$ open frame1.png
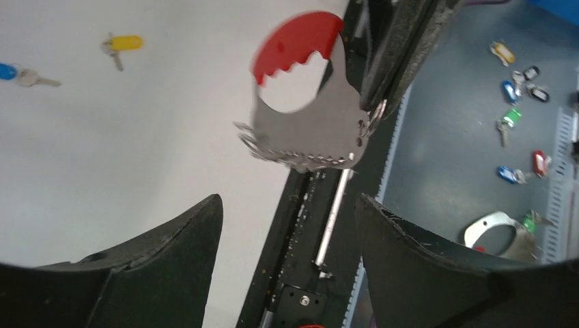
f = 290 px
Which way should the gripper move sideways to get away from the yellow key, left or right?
Right.
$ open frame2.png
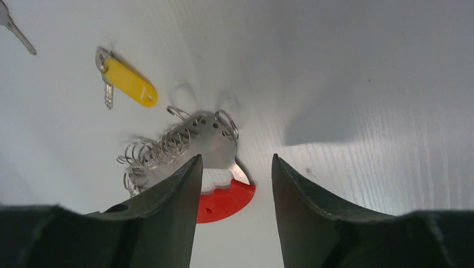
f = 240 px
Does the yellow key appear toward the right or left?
Left.
